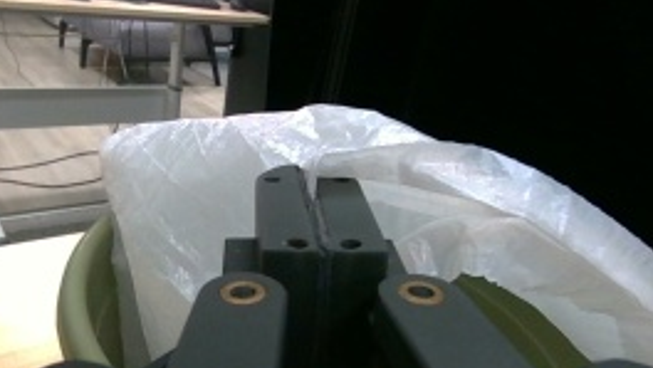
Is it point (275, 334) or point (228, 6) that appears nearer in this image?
point (275, 334)

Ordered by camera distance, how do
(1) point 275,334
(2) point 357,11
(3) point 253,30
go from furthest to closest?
(3) point 253,30, (2) point 357,11, (1) point 275,334

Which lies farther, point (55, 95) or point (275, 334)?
point (55, 95)

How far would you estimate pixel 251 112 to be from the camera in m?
2.050

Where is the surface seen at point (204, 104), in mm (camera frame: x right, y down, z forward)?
(-755, -482, 3276)

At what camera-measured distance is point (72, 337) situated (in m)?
0.151

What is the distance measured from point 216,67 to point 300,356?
380.9 cm

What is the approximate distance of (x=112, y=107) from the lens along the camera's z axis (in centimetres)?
196.1

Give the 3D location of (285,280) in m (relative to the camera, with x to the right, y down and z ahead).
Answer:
(-0.007, 0.015, 0.085)

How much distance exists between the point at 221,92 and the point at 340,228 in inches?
141.83

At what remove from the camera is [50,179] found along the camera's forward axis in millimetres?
2004

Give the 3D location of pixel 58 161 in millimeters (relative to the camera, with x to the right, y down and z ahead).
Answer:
(-1129, -96, 2163)

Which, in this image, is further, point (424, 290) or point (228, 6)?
point (228, 6)

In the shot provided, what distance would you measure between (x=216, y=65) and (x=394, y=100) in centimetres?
229.0

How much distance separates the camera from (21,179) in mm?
1954

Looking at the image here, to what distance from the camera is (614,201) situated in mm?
1170

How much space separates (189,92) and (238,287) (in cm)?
353.8

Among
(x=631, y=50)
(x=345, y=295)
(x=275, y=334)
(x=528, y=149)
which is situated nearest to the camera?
(x=275, y=334)

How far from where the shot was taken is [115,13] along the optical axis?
1473mm

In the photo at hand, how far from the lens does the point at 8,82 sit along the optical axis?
2.980 m

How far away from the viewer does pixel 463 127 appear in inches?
58.37

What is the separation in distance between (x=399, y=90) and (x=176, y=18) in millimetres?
703
